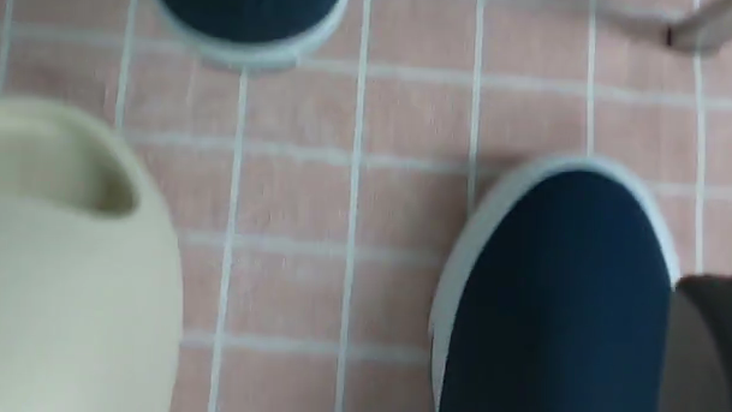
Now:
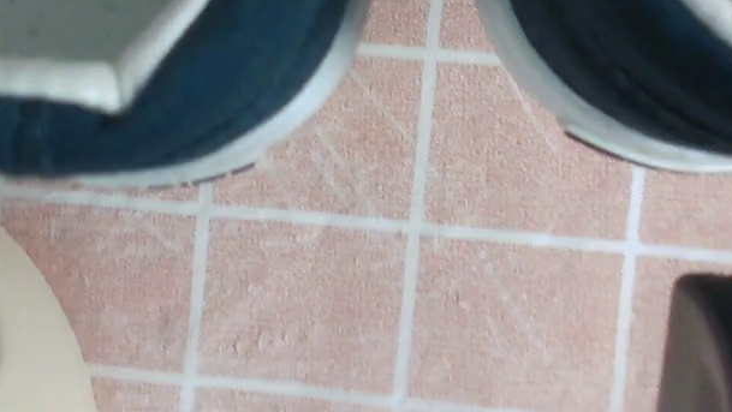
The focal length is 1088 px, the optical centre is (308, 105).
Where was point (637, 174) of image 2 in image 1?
[474, 124]
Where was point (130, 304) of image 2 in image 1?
[195, 198]
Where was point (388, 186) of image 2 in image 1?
[341, 131]
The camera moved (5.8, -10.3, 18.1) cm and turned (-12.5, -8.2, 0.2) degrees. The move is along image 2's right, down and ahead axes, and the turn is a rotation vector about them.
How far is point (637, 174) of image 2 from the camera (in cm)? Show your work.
Match in image 1: (474, 124)
Lens distortion: small
Without the rotation = (474, 124) rotated by (12.5, 8.2, -0.2) degrees = (644, -121)
Disparity in y = -121 − 174 = -295 px
Pixels from centre = -121 − 105 = -226 px
Depth = (focal length × move down − pixels from centre × move ahead) / disparity = (1088 × (-10.3) − (-226) × 18.1) / (-295) = (-11206.4 − (-4090.6)) / (-295) = -7115.8 / (-295) = 24.1 cm
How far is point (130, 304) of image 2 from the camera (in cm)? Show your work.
Match in image 1: (195, 198)
Lens distortion: small
Without the rotation = (195, 198) rotated by (12.5, 8.2, -0.2) degrees = (351, -41)
Disparity in y = -41 − 304 = -345 px
Pixels from centre = -41 − 105 = -146 px
Depth = (focal length × move down − pixels from centre × move ahead) / disparity = (1088 × (-10.3) − (-146) × 18.1) / (-345) = (-11206.4 − (-2642.6)) / (-345) = -8563.8 / (-345) = 24.8 cm
